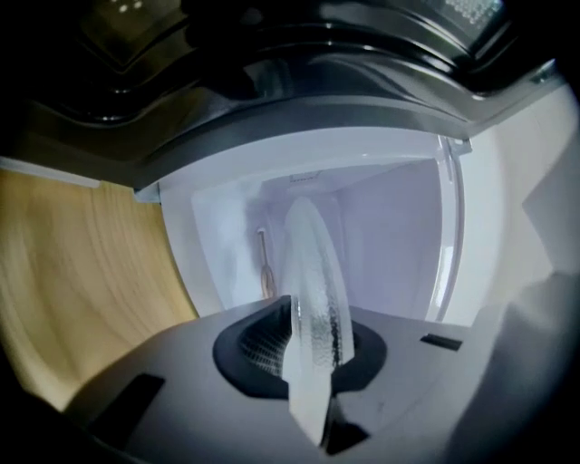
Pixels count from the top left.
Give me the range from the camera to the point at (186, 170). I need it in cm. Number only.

6.7

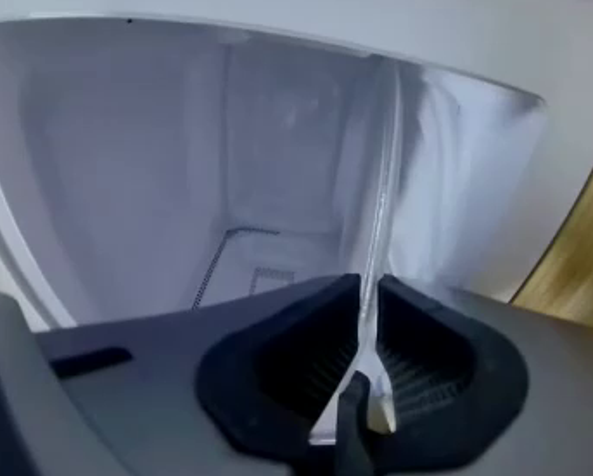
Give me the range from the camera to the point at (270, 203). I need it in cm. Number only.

36.7

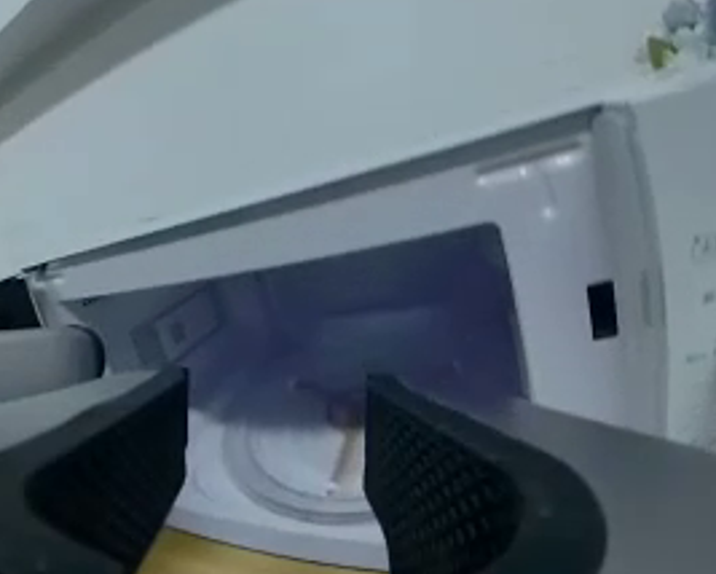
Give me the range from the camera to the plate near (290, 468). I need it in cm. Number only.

31.6

